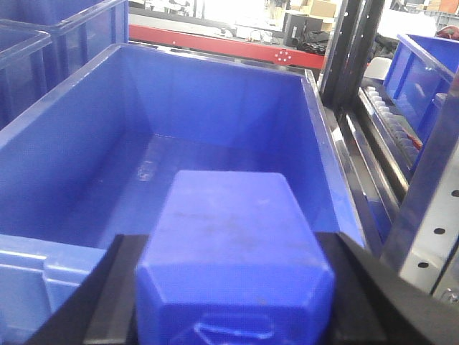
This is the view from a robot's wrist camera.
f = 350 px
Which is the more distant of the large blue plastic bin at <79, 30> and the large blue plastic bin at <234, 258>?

The large blue plastic bin at <79, 30>, I'd say.

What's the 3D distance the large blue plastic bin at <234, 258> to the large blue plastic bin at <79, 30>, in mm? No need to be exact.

Straight line: 802 millimetres.

